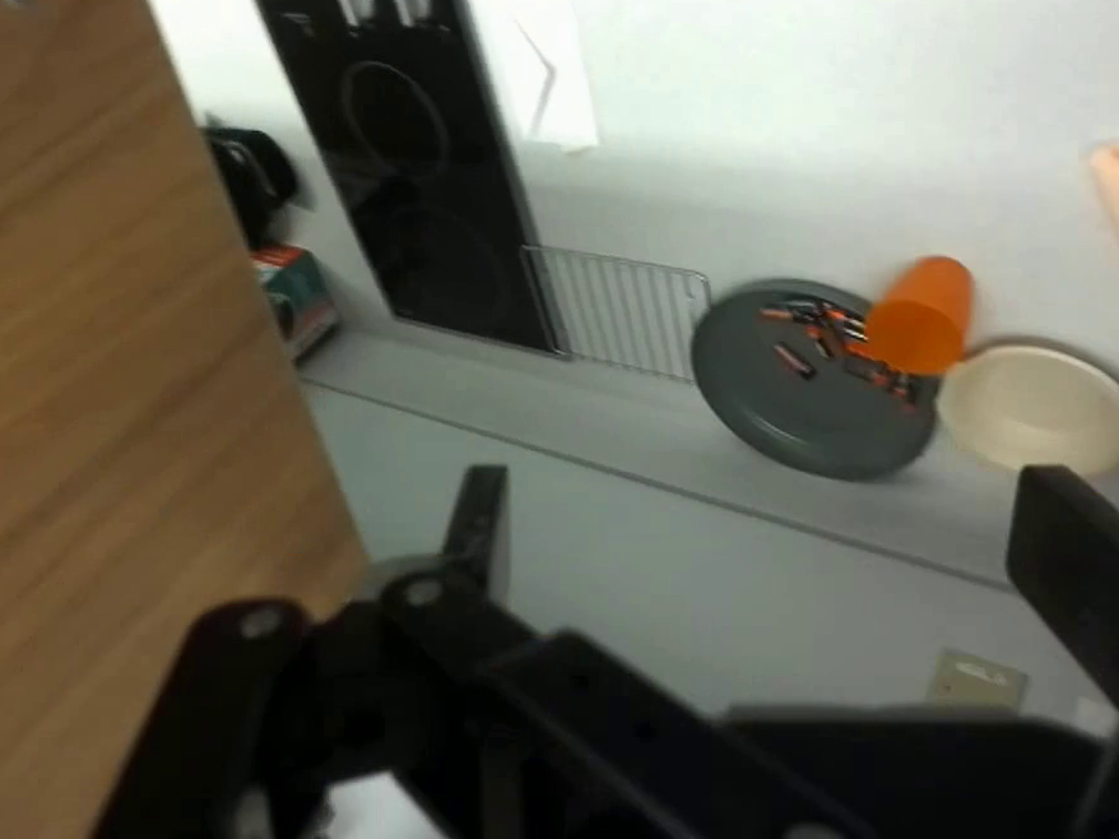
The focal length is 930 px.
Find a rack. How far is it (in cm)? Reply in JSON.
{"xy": [632, 309], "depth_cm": 103.9}
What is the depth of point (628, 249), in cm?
98.0
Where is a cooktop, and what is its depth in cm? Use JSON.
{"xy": [414, 165], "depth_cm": 107.1}
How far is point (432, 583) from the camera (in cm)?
11.6
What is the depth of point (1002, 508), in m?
0.921
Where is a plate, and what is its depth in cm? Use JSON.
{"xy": [798, 426], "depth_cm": 99.0}
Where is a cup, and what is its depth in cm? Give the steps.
Position in the image: (918, 318)
Edge pixels: (901, 373), (946, 258)
Apparent size = sqrt((946 - 901)^2 + (373 - 258)^2) = 123 px
Real size: about 10.2 cm
Depth = focal length * real size / apparent size = 930 * 10.2 / 123 = 77.1 cm
